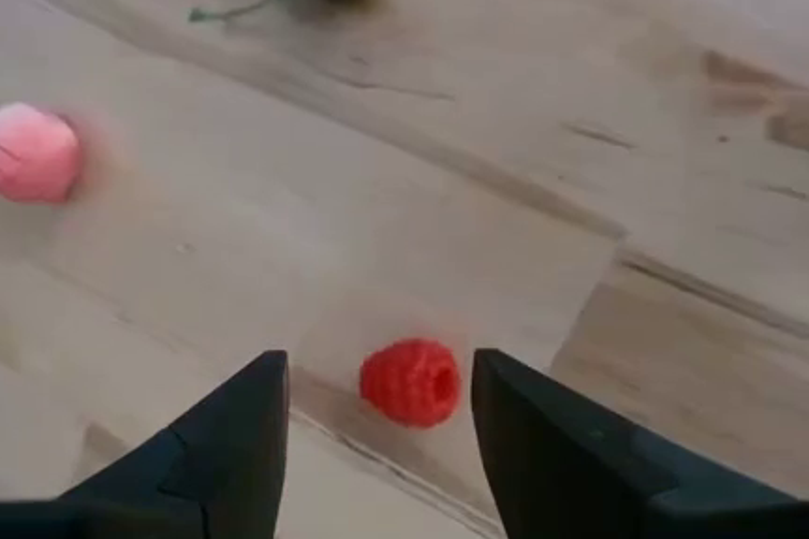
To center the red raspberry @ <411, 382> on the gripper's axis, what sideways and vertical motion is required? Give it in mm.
right 9 millimeters, down 26 millimeters
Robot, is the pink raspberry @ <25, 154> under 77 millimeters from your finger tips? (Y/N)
N
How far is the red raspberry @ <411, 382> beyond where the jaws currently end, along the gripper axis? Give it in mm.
40 millimeters
